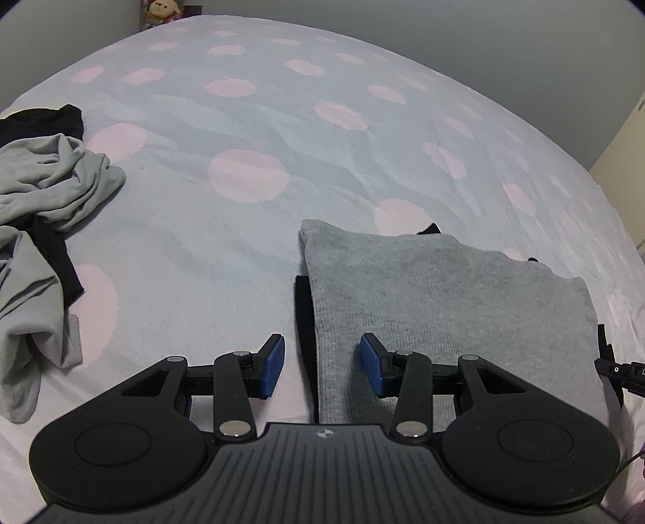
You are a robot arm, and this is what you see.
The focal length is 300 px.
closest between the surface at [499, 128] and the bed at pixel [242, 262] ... the bed at pixel [242, 262]
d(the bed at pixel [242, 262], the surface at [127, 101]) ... 28.5 cm
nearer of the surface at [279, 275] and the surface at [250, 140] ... the surface at [279, 275]
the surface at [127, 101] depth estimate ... 26.2 cm
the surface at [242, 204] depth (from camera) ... 21.3 cm
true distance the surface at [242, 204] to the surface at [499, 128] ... 60.9 cm
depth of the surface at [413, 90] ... 48.6 cm
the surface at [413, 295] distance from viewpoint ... 19.1 cm
